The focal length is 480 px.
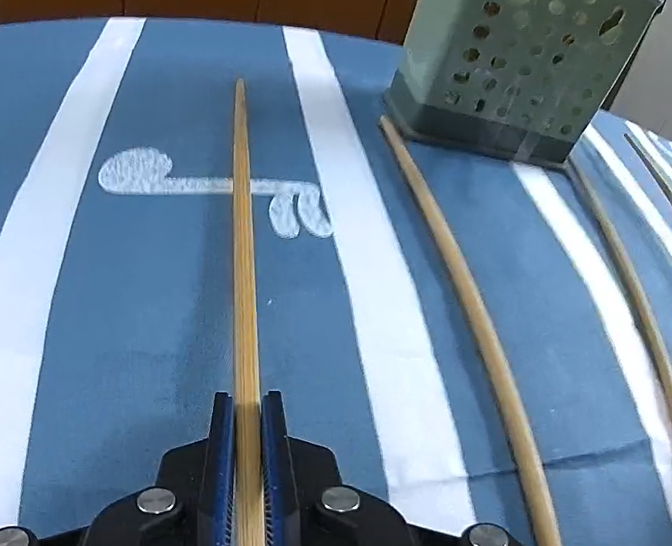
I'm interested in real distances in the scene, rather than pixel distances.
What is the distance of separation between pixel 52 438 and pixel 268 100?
0.691 feet

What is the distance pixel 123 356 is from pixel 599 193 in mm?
320

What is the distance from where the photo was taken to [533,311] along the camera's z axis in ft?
0.658

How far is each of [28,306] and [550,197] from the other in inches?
11.02

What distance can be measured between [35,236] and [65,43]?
191 millimetres

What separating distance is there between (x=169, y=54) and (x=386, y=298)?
0.710 ft

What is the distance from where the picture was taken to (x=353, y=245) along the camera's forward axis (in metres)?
0.196

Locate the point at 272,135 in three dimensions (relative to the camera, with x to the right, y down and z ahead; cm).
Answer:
(-3.1, -7.0, 23.4)

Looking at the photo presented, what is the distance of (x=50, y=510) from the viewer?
3.87 inches

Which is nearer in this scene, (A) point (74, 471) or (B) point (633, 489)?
(A) point (74, 471)

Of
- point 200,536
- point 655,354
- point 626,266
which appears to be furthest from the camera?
point 626,266

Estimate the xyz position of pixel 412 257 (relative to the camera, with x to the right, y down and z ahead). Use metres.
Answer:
(0.033, -0.006, 0.201)

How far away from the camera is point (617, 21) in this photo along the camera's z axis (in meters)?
0.212

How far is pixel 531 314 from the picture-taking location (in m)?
0.199

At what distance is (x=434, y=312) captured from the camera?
7.24 inches

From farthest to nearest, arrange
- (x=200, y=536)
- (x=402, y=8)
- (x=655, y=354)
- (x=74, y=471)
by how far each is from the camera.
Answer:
1. (x=402, y=8)
2. (x=655, y=354)
3. (x=74, y=471)
4. (x=200, y=536)

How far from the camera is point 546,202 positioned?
0.878 feet

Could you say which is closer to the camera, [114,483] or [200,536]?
[200,536]

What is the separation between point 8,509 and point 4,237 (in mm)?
105

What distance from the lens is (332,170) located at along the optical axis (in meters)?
0.227

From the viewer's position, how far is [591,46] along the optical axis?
0.746ft

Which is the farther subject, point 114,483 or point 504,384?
point 504,384

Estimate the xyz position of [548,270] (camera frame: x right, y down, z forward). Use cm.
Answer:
(10.8, -0.2, 22.4)
